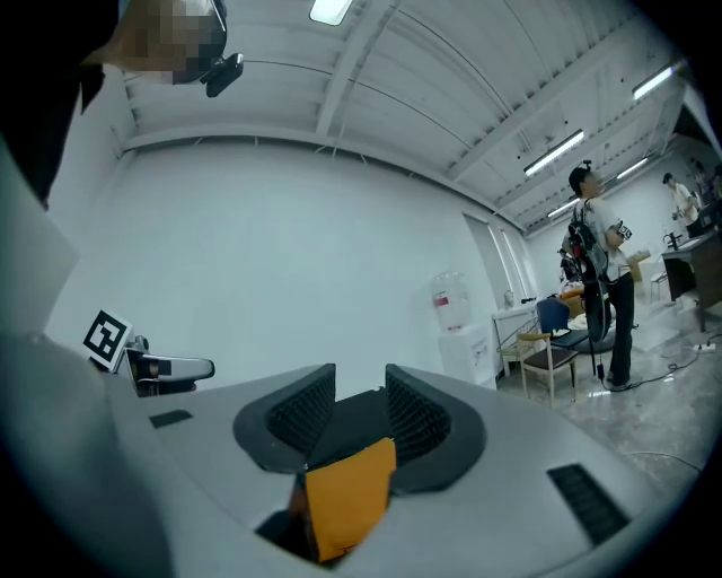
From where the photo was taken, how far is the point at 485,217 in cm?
296.8

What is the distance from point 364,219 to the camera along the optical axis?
1.376 m

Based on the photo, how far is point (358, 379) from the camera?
0.942 m

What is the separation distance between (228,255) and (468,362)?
1.732 m

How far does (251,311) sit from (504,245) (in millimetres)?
4662

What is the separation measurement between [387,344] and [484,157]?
102.36 inches

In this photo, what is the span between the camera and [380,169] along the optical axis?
1.763m

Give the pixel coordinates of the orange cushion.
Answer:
(351,498)

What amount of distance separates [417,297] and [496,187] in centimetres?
320.0

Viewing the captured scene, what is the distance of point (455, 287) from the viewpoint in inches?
48.69

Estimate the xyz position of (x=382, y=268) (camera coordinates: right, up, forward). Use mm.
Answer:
(160, 129, 1290)

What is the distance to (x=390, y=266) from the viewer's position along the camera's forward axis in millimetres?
1329

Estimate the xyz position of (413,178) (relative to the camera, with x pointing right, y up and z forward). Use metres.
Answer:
(0.687, 1.418, 2.020)

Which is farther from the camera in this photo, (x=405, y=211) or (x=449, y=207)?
(x=449, y=207)

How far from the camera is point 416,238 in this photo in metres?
1.594

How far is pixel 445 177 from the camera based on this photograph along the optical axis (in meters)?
2.046

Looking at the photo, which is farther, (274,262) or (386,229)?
(386,229)
